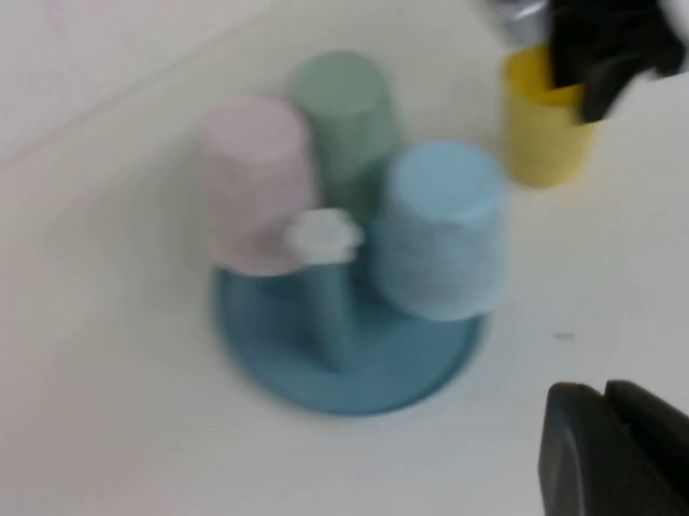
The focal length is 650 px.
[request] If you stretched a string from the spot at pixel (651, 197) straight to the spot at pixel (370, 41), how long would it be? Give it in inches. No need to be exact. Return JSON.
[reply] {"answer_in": 12}
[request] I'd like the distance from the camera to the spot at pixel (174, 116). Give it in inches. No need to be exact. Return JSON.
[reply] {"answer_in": 23}
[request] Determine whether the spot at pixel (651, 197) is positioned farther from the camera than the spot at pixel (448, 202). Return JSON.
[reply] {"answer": true}
